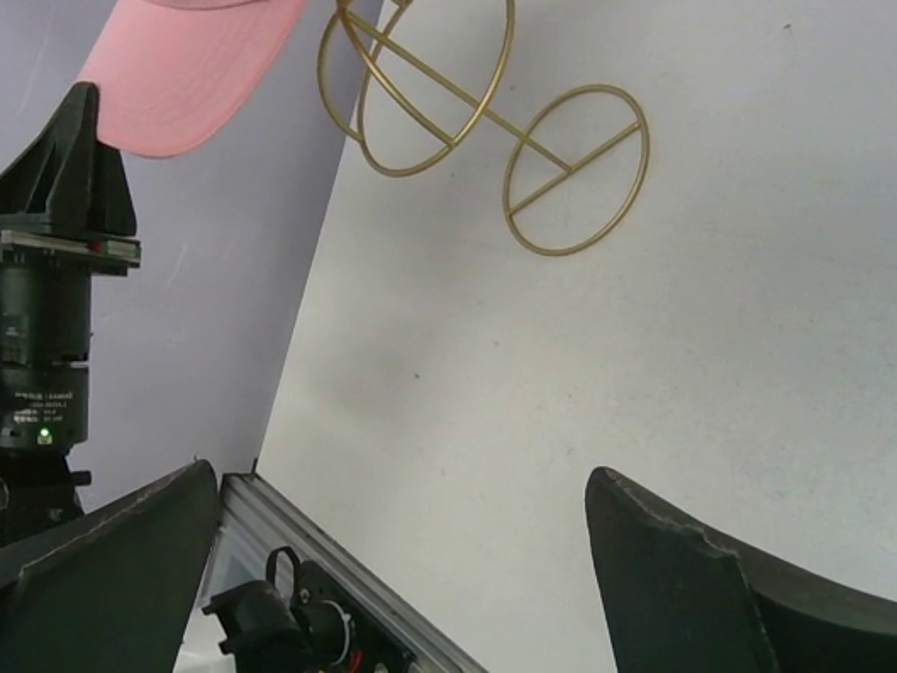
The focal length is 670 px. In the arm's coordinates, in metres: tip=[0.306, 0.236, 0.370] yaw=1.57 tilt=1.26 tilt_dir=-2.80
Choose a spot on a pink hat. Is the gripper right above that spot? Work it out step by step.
Pink hat: at (180, 58)
Where the gripper would land: (853, 532)
Offset right in the image ≈ -0.198 m
Offset up in the image ≈ 0.244 m
Image right, in the arm's axes = (cos(yaw), sin(yaw)) = (cos(1.57), sin(1.57)) = (0.001, 1.000)
Image up, in the arm's axes = (-sin(yaw), cos(yaw)) = (-1.000, 0.001)
Move = offset right · image right + offset up · image up = -0.198 · (0.001, 1.000) + 0.244 · (-1.000, 0.001) = (-0.244, -0.198) m
Goal = tip + move = (0.306, 0.236) + (-0.244, -0.198) = (0.062, 0.038) m
Distance to move = √((-0.244)² + (-0.198)²) = 0.314 m
Lined up (within 0.02 m)? 0.314 ≥ 0.02, so no
